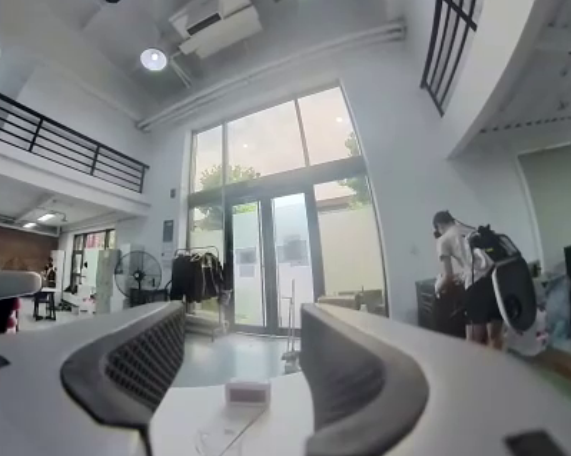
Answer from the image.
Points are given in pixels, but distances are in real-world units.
Find the distance between the point at (318, 173) and the point at (231, 167). Answer in a sentence.
Answer: The segment joining the point at (318, 173) and the point at (231, 167) has a length of 1.74 m.
Find the distance between the point at (311, 229) and the point at (130, 109). Answer in a sentence.
Answer: The segment joining the point at (311, 229) and the point at (130, 109) has a length of 5.00 m.
Find the distance between the point at (305, 156) and the point at (251, 123). Answer in a sentence.
Answer: The segment joining the point at (305, 156) and the point at (251, 123) has a length of 1.49 m.
What distance is the point at (231, 167) from the camera at? Answer in a sentence.
Answer: Relative to the camera, the point at (231, 167) sits at a depth of 4.05 m.
What distance is the point at (311, 229) from the camera at? Answer in a sentence.
Answer: Seen from the camera, the point at (311, 229) lies at a depth of 3.45 m.
From where this photo was taken, how far away is the point at (130, 109)? Answer in a sentence.
Answer: The photo places the point at (130, 109) at a depth of 3.82 m.
Of the point at (251, 123) and the point at (357, 196), which one is farther from the camera? Answer in a sentence.
Answer: Between the point at (357, 196) and the point at (251, 123), the more distant from the lens is the point at (251, 123).
